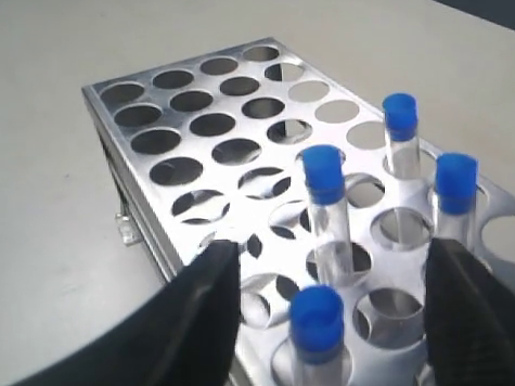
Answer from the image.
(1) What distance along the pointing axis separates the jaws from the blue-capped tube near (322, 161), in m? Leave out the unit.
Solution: 0.042
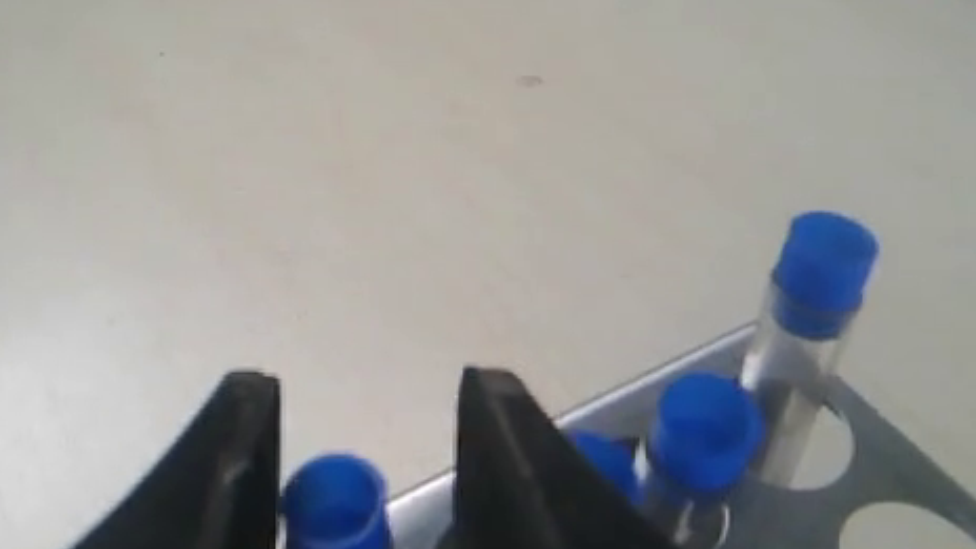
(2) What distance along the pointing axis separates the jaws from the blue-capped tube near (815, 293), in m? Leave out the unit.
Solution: 0.028
